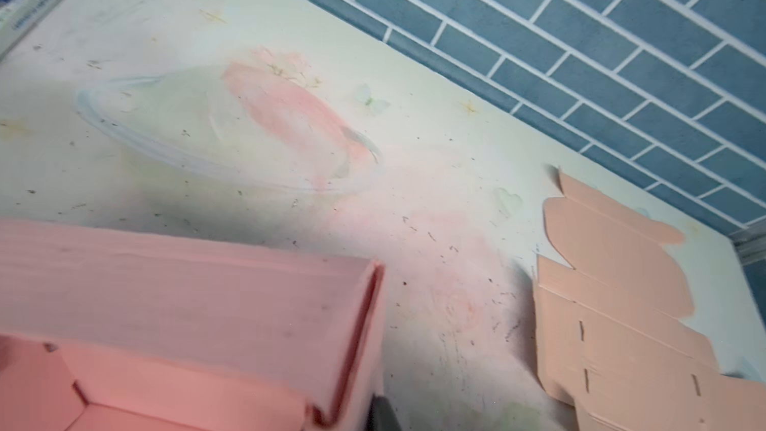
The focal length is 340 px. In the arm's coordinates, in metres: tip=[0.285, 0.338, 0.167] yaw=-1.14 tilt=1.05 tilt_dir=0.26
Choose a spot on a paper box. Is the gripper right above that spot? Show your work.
Paper box: at (680, 426)
Spot straight below the gripper: (342, 416)
Offset right in the image ≈ 0.386 m
Offset up in the image ≈ 0.006 m, ignoring height (the point only appears below the landing spot because of the viewpoint)
Image right, in the arm's axes = (cos(yaw), sin(yaw)) = (cos(-1.14), sin(-1.14)) = (0.418, -0.909)
Image up, in the arm's axes = (-sin(yaw), cos(yaw)) = (0.909, 0.418)
Move = offset right × image right + offset up × image up = 0.386 × (0.418, -0.909) + 0.006 × (0.909, 0.418) = (0.167, -0.348) m
New position = tip + move = (0.285, 0.338) + (0.167, -0.348) = (0.452, -0.010) m
Length of the move = √(0.167² + (-0.348)²) = 0.386 m
Lined up (within 0.02 m)? 0.386 ≥ 0.02, so no
